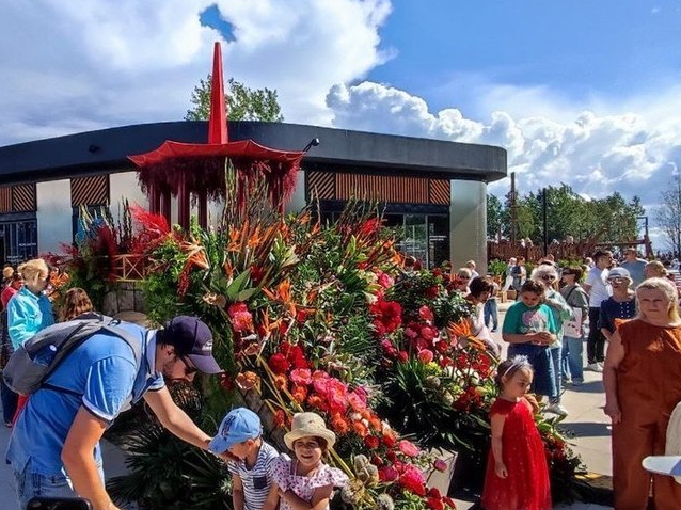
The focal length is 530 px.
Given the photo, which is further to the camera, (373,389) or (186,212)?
(186,212)

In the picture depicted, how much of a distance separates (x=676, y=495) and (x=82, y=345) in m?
3.65

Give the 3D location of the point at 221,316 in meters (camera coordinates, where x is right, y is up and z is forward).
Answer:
(-0.85, -0.44, 3.83)

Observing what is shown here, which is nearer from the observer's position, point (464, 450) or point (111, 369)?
point (111, 369)

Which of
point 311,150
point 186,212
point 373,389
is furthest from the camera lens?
point 311,150

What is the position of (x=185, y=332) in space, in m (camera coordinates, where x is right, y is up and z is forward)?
(-0.64, -0.32, 2.22)

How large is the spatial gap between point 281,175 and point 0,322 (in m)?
3.67

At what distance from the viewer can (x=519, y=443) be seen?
336cm

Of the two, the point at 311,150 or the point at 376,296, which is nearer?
the point at 376,296

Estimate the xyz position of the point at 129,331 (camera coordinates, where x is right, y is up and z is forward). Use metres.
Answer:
(-0.86, -0.31, 2.20)

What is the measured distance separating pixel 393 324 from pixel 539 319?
151 centimetres

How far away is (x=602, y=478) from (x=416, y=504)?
2.22 m

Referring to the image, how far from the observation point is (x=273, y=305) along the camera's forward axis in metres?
3.80

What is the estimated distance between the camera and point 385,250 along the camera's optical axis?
518 centimetres

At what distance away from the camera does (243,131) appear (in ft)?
46.0

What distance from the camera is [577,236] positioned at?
46107 mm

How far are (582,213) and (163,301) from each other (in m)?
50.2

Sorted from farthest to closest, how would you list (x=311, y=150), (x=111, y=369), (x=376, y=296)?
1. (x=311, y=150)
2. (x=376, y=296)
3. (x=111, y=369)

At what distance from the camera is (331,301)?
4.24 metres

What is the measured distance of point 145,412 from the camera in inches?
193

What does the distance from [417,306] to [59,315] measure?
119 inches

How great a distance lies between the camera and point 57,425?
209 cm

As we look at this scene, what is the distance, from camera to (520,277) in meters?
15.6
